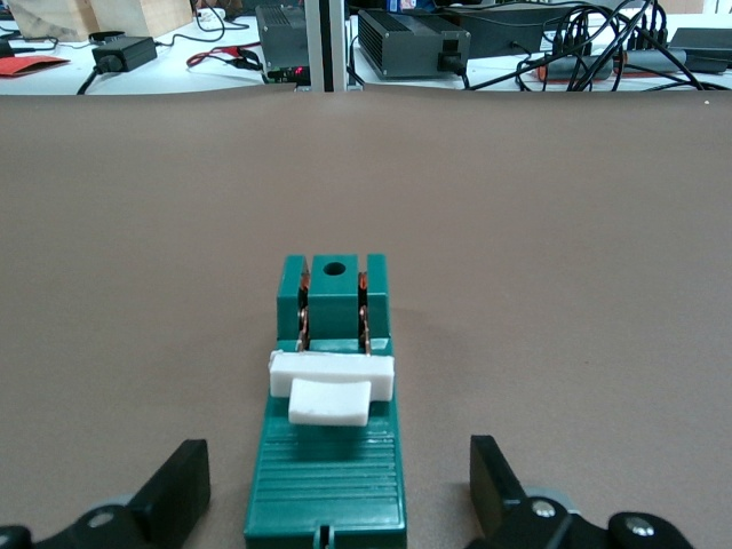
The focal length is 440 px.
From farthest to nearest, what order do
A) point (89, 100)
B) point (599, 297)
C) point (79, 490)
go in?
point (89, 100), point (599, 297), point (79, 490)

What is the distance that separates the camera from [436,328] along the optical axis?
211 mm

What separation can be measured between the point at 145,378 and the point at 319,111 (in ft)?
1.162

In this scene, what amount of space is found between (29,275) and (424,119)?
0.356m

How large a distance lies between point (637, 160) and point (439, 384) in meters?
0.306

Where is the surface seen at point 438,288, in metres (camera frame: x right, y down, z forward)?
(0.037, 0.005, 0.235)

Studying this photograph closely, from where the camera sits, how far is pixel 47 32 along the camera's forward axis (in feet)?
2.640

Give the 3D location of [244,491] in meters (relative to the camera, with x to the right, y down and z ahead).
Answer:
(-0.043, 0.072, 0.150)

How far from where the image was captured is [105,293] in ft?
0.765

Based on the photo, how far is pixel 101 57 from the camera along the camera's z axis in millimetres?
616

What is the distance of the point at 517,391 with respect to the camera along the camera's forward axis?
18.2cm

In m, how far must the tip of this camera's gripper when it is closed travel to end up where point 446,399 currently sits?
0.046

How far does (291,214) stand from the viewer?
297mm

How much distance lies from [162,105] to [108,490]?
0.451 metres

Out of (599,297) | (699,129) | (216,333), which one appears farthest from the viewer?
(699,129)

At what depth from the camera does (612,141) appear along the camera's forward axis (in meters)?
0.403

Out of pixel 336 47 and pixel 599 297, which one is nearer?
pixel 599 297

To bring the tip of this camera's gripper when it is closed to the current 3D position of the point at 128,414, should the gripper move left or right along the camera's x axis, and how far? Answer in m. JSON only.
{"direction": "left", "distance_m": 0.085}

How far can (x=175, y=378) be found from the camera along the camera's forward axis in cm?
18.8

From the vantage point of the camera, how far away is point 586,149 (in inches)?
15.28

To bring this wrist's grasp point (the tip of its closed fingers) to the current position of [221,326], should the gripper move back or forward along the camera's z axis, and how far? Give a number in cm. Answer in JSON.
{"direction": "forward", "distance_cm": 4.9}

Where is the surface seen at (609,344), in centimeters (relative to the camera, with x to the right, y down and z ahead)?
(11.0, 3.0, 20.3)

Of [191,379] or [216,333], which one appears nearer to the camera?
[191,379]

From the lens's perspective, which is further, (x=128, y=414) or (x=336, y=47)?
(x=336, y=47)

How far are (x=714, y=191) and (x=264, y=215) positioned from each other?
326 millimetres

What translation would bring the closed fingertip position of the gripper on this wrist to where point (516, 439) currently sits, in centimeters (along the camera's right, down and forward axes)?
(6.5, -0.2, 0.0)

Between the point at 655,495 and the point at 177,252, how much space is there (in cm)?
25.6
